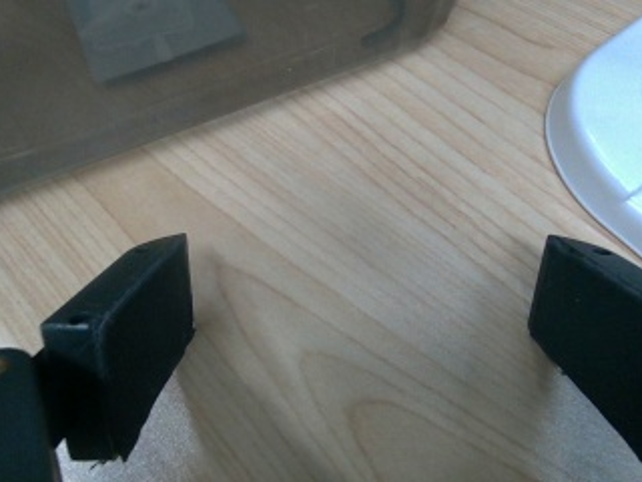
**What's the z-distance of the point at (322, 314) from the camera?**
0.103 m

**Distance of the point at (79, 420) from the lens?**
0.062 m

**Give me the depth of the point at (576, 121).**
0.116 m

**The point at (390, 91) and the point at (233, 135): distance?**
0.051 m

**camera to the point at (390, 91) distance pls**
0.137 m

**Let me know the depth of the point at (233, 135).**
0.130 m

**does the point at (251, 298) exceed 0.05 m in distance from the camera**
yes

